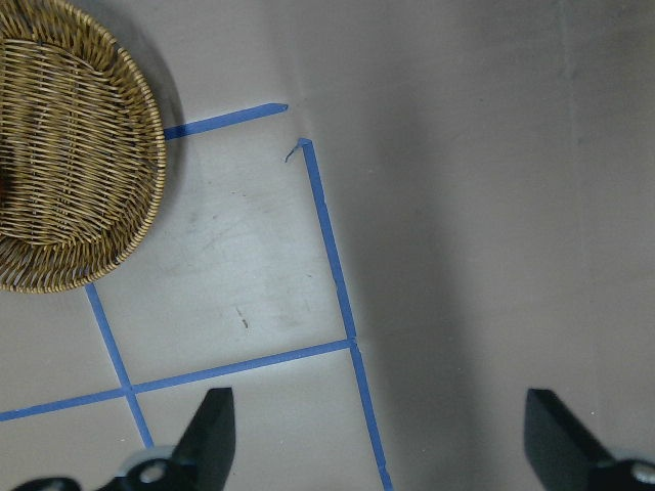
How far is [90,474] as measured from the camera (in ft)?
1.74

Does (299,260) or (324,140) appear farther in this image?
(299,260)

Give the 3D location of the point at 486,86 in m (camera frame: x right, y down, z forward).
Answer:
(0.131, -0.139, 0.418)

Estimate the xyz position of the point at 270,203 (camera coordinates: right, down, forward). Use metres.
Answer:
(-0.061, -0.039, 0.444)

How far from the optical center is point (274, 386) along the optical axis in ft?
1.65

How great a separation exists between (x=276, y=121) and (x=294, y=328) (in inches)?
8.02

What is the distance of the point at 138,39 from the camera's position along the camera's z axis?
0.40 meters

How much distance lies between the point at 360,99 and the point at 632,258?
311mm

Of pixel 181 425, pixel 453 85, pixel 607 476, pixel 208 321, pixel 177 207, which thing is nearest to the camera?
pixel 607 476

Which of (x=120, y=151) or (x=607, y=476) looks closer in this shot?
(x=607, y=476)

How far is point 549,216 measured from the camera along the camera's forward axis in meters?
0.46

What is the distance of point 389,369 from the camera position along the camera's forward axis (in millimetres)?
498

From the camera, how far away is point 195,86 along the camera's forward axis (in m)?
0.41

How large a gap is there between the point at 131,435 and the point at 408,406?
30.1 centimetres

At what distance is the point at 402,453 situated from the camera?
528 millimetres

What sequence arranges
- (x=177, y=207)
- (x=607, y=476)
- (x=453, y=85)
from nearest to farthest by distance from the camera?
(x=607, y=476) < (x=453, y=85) < (x=177, y=207)

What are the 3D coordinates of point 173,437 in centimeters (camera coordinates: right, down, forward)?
(-17.7, 20.9, 51.8)

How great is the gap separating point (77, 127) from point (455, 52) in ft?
1.10

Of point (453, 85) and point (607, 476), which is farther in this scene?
point (453, 85)

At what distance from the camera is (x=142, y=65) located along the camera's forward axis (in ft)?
1.33

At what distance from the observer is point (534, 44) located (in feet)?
1.34

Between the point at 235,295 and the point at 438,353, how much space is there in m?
0.21

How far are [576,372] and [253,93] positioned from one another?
0.43 metres
